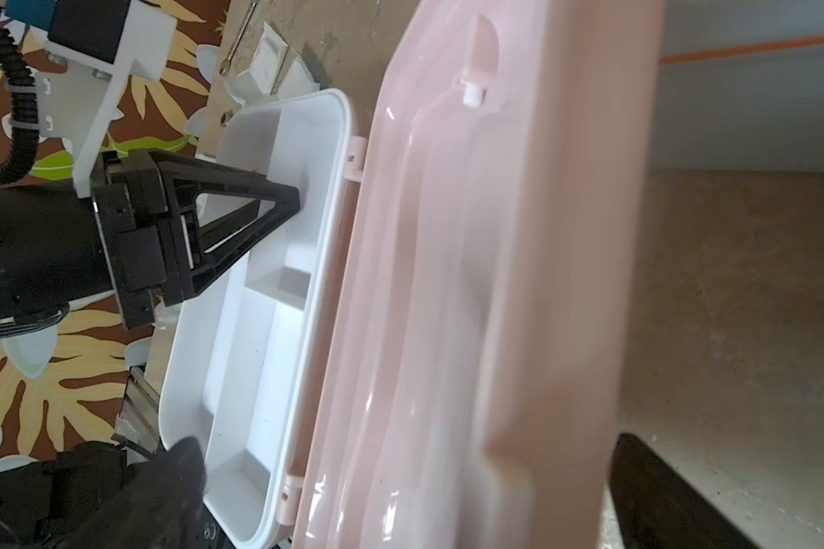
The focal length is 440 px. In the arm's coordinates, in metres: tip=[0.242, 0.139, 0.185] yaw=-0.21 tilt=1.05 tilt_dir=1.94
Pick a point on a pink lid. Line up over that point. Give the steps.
Pink lid: at (478, 520)
Going straight down, the gripper lands at: (654, 420)
Offset right in the image: about 0.026 m (as if seen from straight overhead; perspective puts the point's pixel left of the landing spot)
Offset up in the image: about -0.004 m
Image right, in the arm's axes = (cos(yaw), sin(yaw)) = (cos(-0.21), sin(-0.21)) = (0.978, -0.208)
Image up, in the arm's axes = (-sin(yaw), cos(yaw)) = (0.208, 0.978)
Move = offset right * image right + offset up * image up = 0.026 * (0.978, -0.208) + (-0.004) * (0.208, 0.978) = (0.025, -0.009) m
Goal = tip + move = (0.242, 0.139) + (0.025, -0.009) = (0.267, 0.130) m
Distance to move = sqrt(0.025^2 + (-0.009)^2) = 0.027 m
Lined up to begin with (within 0.02 m)? 0.027 >= 0.02, so no
